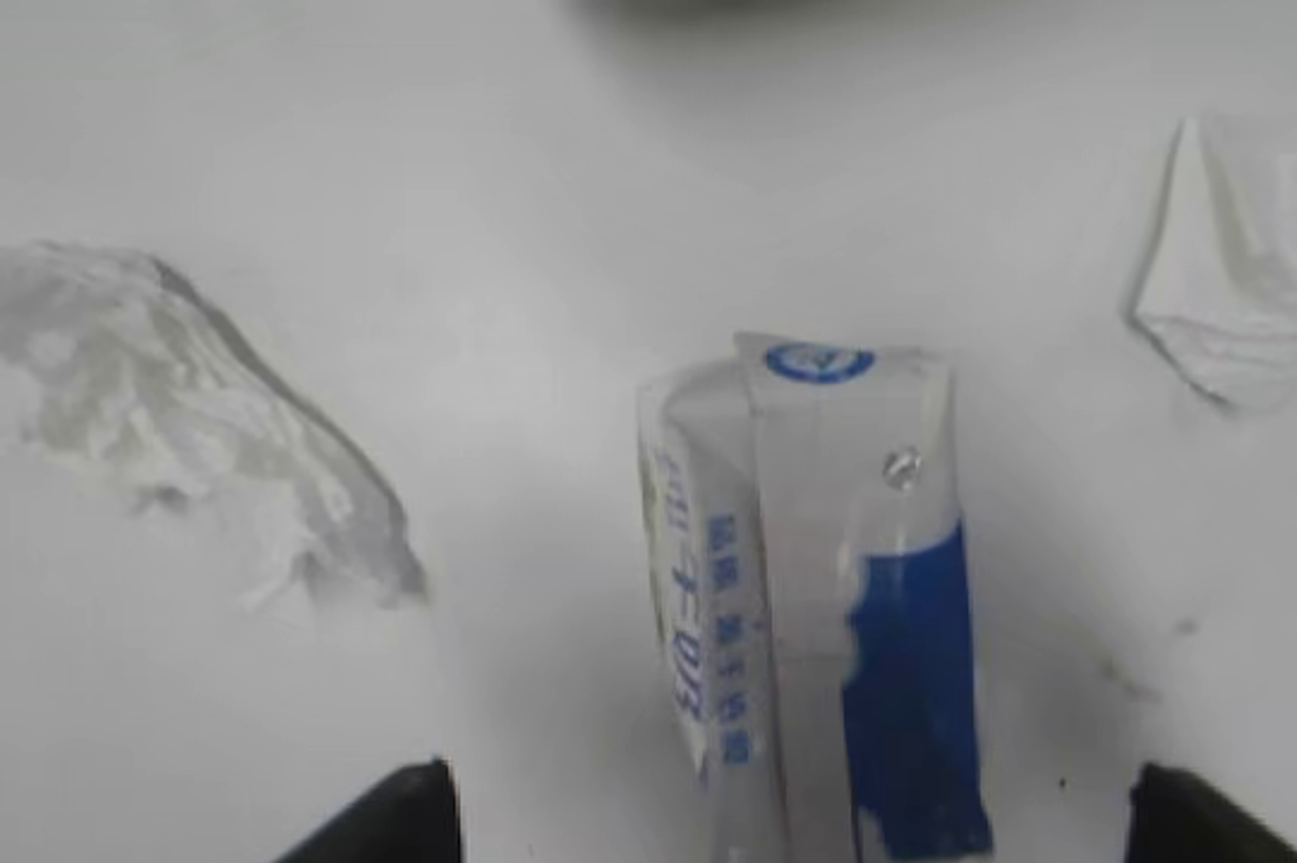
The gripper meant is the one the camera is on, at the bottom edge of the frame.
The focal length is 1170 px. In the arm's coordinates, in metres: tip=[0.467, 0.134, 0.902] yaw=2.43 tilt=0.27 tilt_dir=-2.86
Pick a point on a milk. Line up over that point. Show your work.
Milk: pixel (818, 634)
Where the gripper would land: (754, 758)
Error right in the picture ≈ 0.008 m
Error up in the picture ≈ 0.017 m
Picture right, in the arm's axes = (cos(yaw), sin(yaw)) = (cos(2.43), sin(2.43)) = (-0.757, 0.653)
Picture up, in the arm's axes = (-sin(yaw), cos(yaw)) = (-0.653, -0.757)
Move = error right × picture right + error up × picture up = 0.008 × (-0.757, 0.653) + 0.017 × (-0.653, -0.757) = (-0.017, -0.008) m
Target = tip + move = (0.467, 0.134) + (-0.017, -0.008) = (0.450, 0.126) m
Length of the move = √((-0.017)² + (-0.008)²) = 0.019 m
Lined up before moving (within 0.02 m)? 0.019 < 0.02, so yes
